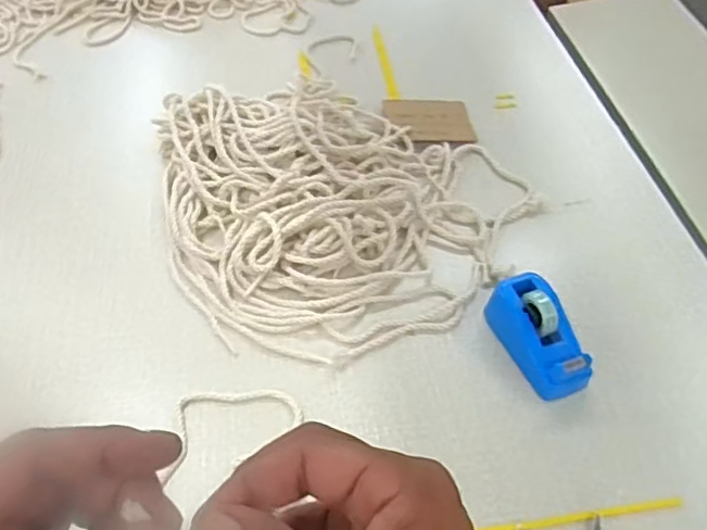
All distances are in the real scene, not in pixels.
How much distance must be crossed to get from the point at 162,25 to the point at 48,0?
0.20 metres

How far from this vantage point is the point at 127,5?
976 mm

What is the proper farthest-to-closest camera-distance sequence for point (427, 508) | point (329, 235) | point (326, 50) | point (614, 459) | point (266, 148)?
point (326, 50) > point (266, 148) > point (329, 235) > point (614, 459) > point (427, 508)

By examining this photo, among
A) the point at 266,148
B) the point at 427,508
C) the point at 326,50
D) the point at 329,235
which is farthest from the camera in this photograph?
the point at 326,50

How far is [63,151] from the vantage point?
793mm

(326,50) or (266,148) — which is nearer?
(266,148)

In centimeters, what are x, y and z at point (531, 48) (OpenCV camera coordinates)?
(26.5, -32.4, 94.1)

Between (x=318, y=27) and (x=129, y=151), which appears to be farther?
(x=318, y=27)

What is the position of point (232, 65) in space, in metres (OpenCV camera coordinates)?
(-0.184, -0.304, 0.929)

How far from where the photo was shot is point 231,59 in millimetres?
937

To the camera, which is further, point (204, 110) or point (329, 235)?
point (204, 110)

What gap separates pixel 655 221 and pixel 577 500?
0.36 m

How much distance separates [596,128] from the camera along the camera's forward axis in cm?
84.1

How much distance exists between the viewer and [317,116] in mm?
774

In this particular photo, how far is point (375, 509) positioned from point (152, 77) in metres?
0.84

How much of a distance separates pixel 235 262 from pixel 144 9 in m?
0.56

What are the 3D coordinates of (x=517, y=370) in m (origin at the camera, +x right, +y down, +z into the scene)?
(0.161, 0.104, 0.620)

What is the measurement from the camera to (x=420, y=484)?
0.21 metres

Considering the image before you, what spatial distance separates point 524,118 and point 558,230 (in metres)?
0.19

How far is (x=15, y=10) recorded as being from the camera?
963 mm

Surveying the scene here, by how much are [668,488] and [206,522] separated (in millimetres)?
484

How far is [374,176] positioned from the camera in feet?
2.46

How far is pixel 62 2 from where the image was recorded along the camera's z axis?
0.97m
